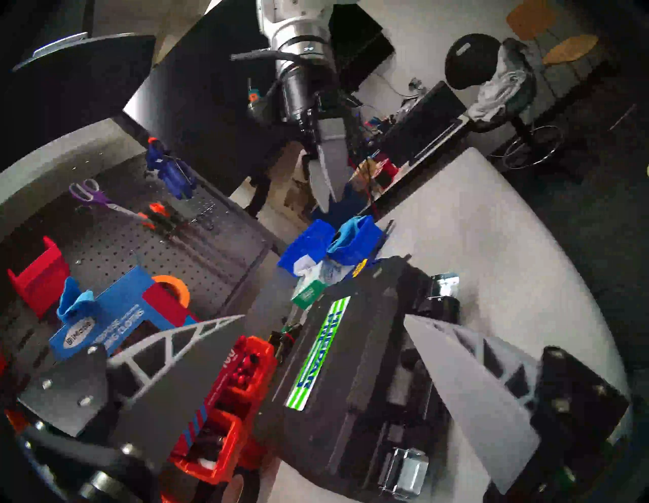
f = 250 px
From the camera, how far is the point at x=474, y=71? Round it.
About 52 in.
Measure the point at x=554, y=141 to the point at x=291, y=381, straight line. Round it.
About 81 in.
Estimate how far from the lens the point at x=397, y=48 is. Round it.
About 67 in.
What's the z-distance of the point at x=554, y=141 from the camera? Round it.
About 52 in.
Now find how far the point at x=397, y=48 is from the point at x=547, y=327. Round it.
About 89 in.
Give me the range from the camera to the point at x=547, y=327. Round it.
About 8 in.
